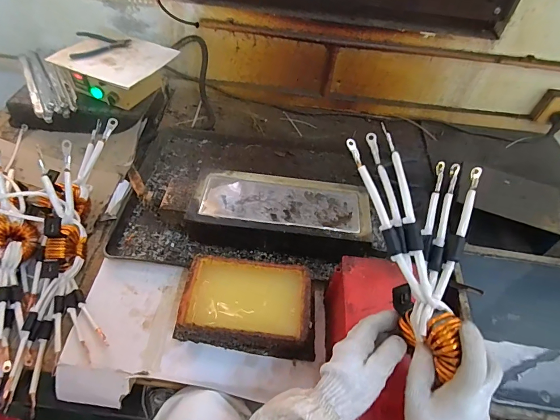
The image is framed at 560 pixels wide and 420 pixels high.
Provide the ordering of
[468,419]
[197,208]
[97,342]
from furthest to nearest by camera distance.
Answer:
[197,208] > [97,342] > [468,419]

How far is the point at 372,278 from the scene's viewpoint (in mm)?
550

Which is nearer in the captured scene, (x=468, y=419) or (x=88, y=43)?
(x=468, y=419)

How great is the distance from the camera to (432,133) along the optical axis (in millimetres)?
1025

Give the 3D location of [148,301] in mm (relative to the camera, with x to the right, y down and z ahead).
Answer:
(-228, 159, 614)

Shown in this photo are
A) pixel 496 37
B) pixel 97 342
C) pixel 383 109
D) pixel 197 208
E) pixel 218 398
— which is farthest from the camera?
pixel 383 109

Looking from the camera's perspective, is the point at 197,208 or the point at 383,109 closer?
the point at 197,208

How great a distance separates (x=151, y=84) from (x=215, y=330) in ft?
2.269

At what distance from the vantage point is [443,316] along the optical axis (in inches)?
15.51

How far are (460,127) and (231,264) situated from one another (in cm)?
82.7

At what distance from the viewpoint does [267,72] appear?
3.379 feet

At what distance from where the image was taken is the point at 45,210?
67.7 centimetres

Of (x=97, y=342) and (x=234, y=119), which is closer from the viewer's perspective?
(x=97, y=342)

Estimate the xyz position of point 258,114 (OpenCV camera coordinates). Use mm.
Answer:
(-62, -273, 1016)

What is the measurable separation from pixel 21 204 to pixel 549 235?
1022 millimetres

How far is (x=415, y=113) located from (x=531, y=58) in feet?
0.985

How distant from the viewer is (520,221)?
0.748 meters

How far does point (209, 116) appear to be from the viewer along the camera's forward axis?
99.5cm

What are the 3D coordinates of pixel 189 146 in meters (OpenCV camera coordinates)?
(-0.226, -0.157, 0.882)

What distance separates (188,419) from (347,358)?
0.751 ft

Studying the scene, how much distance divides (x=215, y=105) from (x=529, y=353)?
3.003 ft

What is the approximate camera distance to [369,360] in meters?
0.400

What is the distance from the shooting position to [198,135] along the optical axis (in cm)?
92.1
